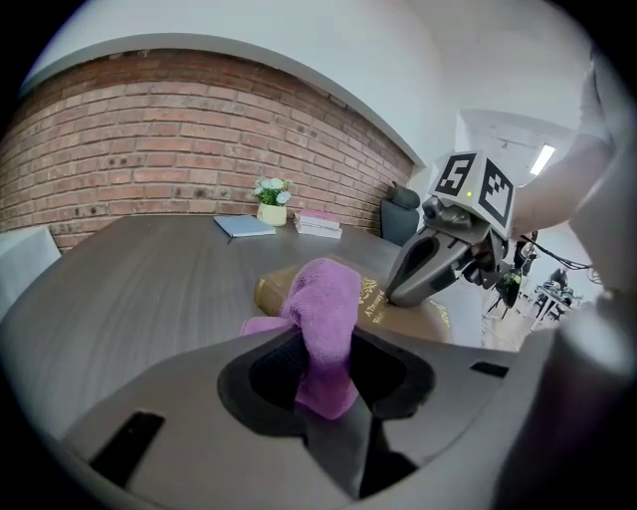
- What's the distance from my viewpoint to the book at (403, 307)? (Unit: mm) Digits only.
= 164
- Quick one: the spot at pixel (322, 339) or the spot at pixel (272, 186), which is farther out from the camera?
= spot at pixel (272, 186)
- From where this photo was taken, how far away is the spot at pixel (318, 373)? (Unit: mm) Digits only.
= 79
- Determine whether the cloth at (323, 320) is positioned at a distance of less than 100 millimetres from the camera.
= yes
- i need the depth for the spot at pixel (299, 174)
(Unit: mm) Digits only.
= 683
